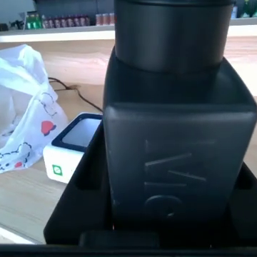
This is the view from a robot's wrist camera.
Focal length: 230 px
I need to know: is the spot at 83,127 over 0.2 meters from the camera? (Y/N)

Y

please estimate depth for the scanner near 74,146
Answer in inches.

It's 13.3 inches away.

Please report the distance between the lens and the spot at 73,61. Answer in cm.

Looks like 75.3 centimeters.

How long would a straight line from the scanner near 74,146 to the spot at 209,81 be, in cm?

My estimate is 29.6 centimeters.

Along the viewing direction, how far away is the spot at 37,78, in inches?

Roughly 20.1 inches from the viewpoint.

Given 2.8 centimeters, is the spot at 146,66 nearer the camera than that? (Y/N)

N

